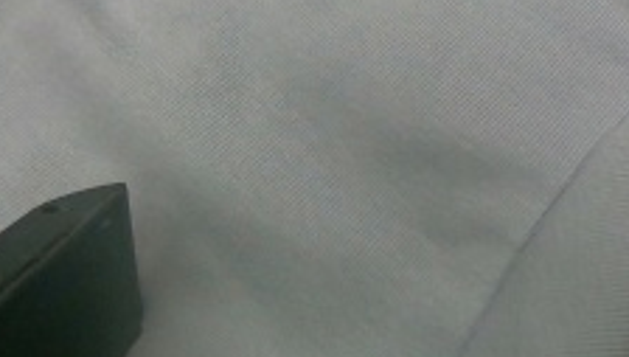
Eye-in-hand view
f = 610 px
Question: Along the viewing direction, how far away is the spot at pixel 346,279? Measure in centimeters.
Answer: I'd estimate 10.1 cm.

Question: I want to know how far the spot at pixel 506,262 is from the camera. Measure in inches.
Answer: About 3.9 in from the camera.

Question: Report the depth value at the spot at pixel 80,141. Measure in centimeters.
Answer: The depth is 11.7 cm.

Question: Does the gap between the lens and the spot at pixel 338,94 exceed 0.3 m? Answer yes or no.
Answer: no

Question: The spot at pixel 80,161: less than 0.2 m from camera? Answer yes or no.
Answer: yes

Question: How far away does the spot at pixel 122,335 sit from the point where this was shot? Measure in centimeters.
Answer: Somewhere near 8.4 cm.

